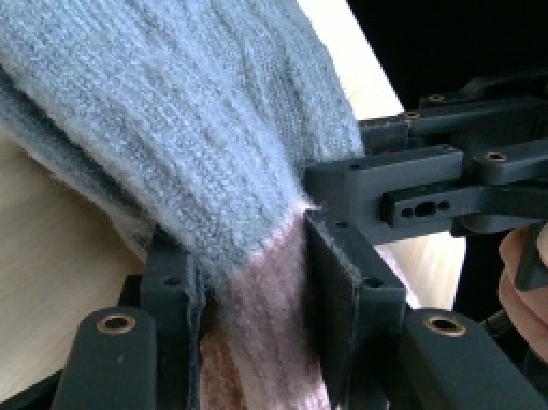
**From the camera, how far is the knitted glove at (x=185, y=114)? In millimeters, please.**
approximately 94 millimeters

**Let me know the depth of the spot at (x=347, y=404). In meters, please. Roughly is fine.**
approximately 0.08 meters

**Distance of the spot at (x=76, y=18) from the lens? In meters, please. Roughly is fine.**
approximately 0.09 meters

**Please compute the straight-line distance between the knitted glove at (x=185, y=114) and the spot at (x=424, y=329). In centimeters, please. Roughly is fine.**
approximately 6 centimeters

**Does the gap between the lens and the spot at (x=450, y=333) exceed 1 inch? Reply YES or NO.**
YES

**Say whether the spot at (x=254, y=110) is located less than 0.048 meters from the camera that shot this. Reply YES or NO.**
NO

